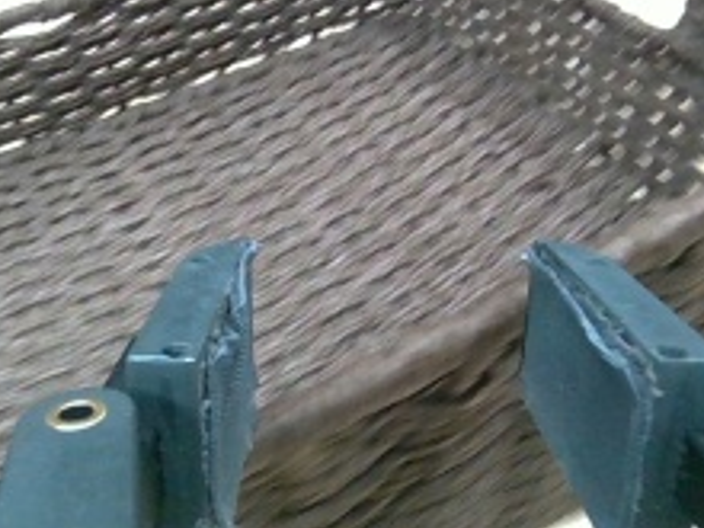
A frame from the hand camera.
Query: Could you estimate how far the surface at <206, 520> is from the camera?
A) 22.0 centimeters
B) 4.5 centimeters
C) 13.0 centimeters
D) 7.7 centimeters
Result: D
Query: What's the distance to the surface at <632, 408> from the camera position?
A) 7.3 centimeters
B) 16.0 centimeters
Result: A
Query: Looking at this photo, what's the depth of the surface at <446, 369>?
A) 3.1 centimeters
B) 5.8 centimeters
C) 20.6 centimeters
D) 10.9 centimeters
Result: D
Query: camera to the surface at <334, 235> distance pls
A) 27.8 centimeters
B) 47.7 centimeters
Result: A
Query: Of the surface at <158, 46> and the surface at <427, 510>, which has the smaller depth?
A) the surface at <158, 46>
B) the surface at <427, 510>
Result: B
